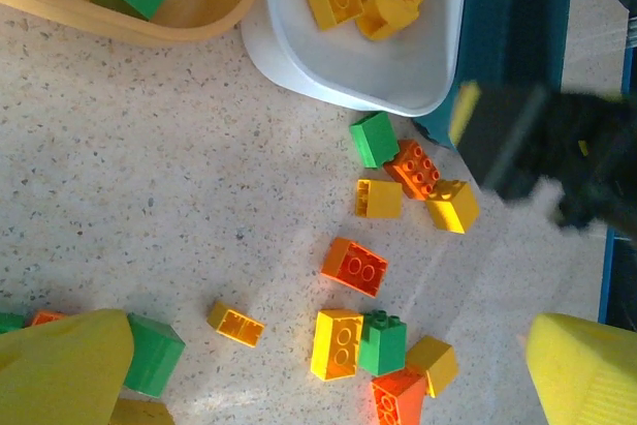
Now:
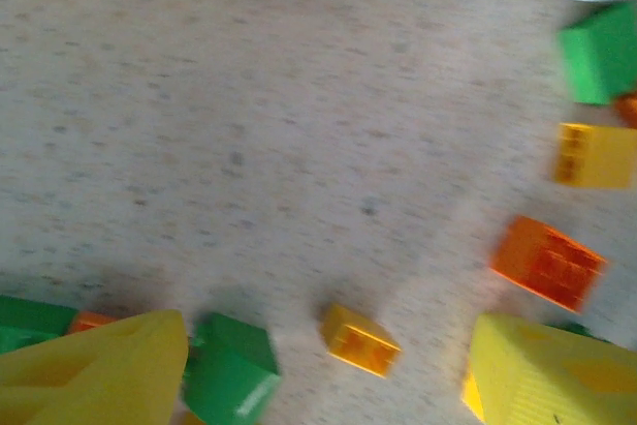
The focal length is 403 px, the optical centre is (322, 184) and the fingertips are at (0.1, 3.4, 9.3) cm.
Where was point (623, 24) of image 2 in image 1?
[382, 123]
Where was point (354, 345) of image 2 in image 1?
[233, 325]
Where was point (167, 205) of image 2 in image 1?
[100, 234]
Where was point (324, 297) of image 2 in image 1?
[210, 298]
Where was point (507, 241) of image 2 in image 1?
[329, 254]
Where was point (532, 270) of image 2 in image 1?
[344, 270]
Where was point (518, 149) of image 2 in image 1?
[333, 195]
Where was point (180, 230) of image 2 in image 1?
[108, 252]
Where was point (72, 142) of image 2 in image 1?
[32, 190]
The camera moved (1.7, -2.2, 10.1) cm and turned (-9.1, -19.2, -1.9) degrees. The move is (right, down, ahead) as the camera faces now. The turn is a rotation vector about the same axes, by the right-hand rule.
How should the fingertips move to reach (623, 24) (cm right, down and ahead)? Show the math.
Match in image 1: (382, 123)
Lens distortion: small
Corrected for the turn = (382, 123) rotated by (9.1, 19.2, 1.9) degrees = (543, 48)
Shift in x = 543 − 623 = -80 px
Pixels from centre = 543 − 322 = 221 px
Depth = (focal length × move right − pixels from centre × move ahead) / shift = (403 × 1.7 − 221 × 10.1) / (-80) = (685.1 − 2232.1) / (-80) = -1547 / (-80) = 19.3 cm
Right of the camera ≈ 14.6 cm
Down from the camera ≈ -7.7 cm
Offset = (right, down, depth) − fingertips = (14.6, -7.7, 19.3) − (0.1, 3.4, 9.3) = (14.5, -11.1, 10.0) cm
Is that point where the fingertips would close? no
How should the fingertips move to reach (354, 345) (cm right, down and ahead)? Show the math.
Match in image 1: (233, 325)
Lens distortion: small
Corrected for the turn = (233, 325) rotated by (9.1, 19.2, 1.9) degrees = (367, 253)
Shift in y = 253 − 345 = -92 px
Pixels from centre = 253 − 184 = 69 px
Depth = (focal length × move down − pixels from centre × move ahead) / shift = (403 × (-2.2) − 69 × 10.1) / (-92) = (-886.6 − 696.9) / (-92) = -1583.5 / (-92) = 17.2 cm
Right of the camera = (x − centre x) × depth / focal length = (354 − 322) × 17.2 / 403 = 1.4 cm
Down from the camera = (y − centre y) × depth / focal length = (345 − 184) × 17.2 / 403 = 6.9 cm
Offset = (right, down, depth) − fingertips = (1.4, 6.9, 17.2) − (0.1, 3.4, 9.3) = (1.3, 3.5, 7.9) cm
Is that point where the fingertips would close? no
